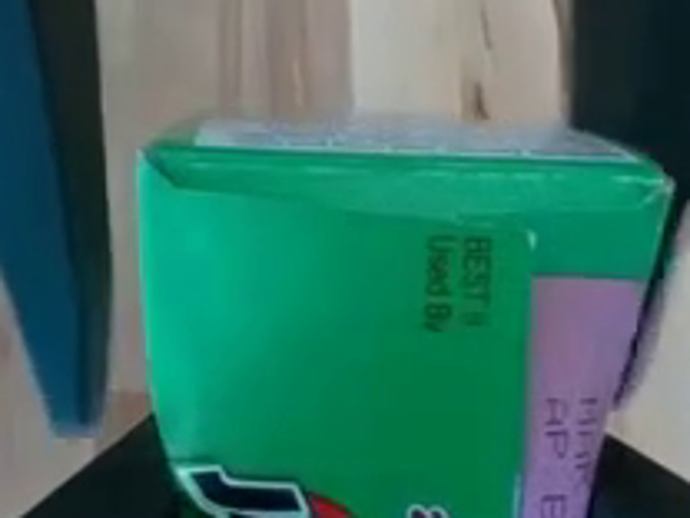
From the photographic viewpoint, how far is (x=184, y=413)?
0.275 feet

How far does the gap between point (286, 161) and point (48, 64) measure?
0.037 m

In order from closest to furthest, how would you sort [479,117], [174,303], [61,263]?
1. [174,303]
2. [61,263]
3. [479,117]

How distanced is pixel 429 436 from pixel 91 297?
0.139 ft

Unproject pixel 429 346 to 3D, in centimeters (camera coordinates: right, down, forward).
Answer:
(0.6, 0.7, 8.2)

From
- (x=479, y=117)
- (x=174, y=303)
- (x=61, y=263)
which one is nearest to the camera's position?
(x=174, y=303)

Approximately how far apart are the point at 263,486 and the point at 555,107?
0.376 metres

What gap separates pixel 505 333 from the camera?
3.24 inches

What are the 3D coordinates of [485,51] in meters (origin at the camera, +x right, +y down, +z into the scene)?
(0.057, -0.085, 0.448)

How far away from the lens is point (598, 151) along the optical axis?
3.40 inches

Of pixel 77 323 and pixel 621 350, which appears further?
pixel 77 323

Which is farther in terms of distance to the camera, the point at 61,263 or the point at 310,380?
the point at 61,263

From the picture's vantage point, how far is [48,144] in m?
0.103

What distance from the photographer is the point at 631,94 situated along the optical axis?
104mm

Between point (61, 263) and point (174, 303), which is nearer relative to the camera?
point (174, 303)

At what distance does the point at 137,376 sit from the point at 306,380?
0.284 m

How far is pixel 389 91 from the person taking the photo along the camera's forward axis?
1.412 feet

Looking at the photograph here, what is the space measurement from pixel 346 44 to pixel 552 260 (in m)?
0.366

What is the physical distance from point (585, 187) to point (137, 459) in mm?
42

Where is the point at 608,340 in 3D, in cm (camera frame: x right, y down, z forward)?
(2.0, 0.6, 8.4)

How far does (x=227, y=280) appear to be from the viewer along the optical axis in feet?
0.267

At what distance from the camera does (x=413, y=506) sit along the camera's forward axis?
0.282 feet

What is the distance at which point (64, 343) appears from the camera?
10.6cm
